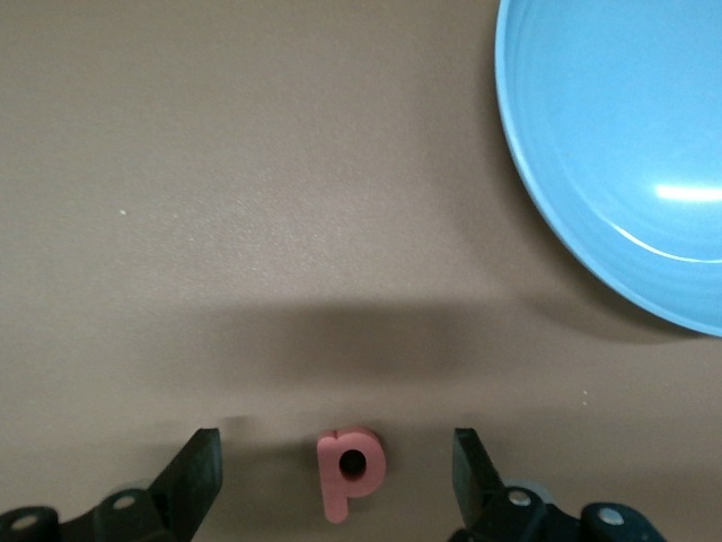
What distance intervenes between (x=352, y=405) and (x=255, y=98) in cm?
12.5

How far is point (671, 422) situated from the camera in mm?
179

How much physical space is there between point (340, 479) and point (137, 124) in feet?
0.504

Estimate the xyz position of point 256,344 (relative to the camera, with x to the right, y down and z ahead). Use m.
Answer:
(-0.041, 0.026, 0.167)

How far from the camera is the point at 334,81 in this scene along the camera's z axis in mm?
171

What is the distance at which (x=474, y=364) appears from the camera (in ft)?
0.568

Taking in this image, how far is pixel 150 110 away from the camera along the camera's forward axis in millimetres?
165

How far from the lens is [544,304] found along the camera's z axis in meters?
0.176

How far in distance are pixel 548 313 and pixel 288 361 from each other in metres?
0.105

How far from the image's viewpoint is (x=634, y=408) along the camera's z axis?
0.583 feet

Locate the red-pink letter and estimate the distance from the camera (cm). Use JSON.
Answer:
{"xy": [349, 470], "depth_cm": 16.6}

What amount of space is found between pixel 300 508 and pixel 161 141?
5.91 inches

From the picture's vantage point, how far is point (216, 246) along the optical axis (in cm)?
16.6

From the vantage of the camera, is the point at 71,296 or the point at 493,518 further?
the point at 71,296

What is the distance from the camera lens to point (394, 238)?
172mm

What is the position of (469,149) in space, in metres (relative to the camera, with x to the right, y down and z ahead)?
(0.042, -0.051, 0.174)

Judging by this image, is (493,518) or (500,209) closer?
(493,518)
